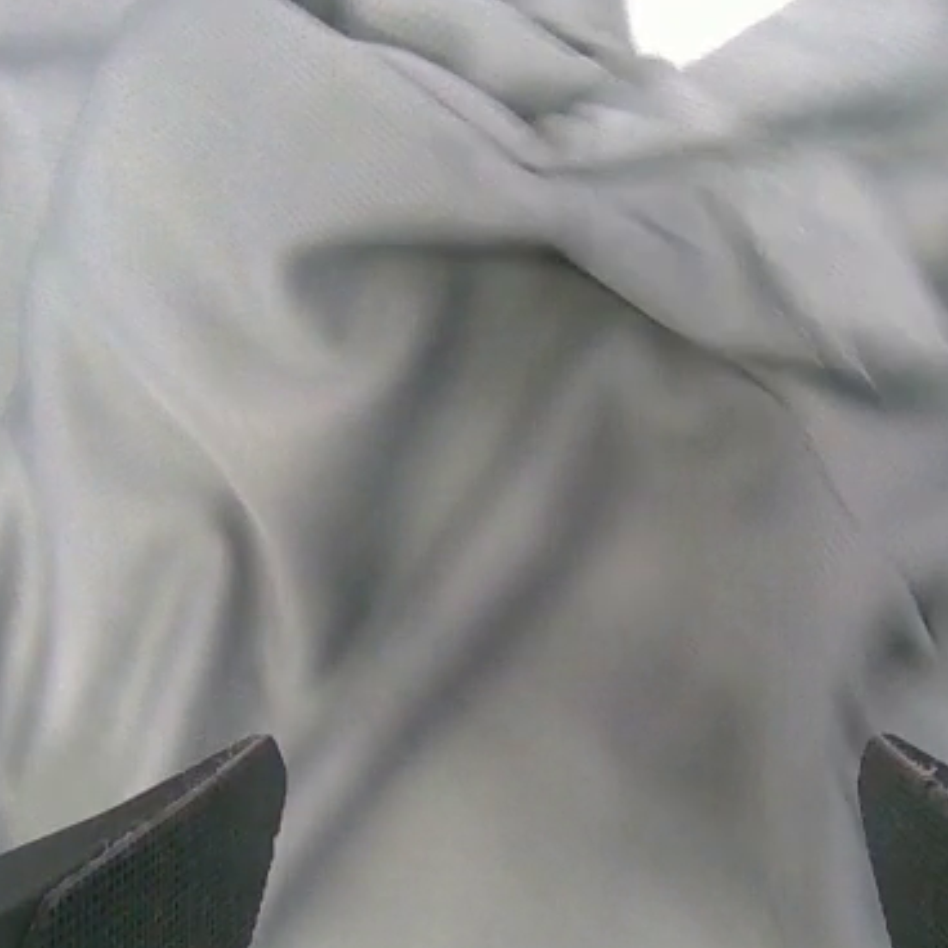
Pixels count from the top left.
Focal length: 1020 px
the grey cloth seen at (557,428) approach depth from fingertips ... 7.0 cm.
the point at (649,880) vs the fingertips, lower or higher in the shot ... Lower.
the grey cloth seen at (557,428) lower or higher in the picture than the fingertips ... Higher.
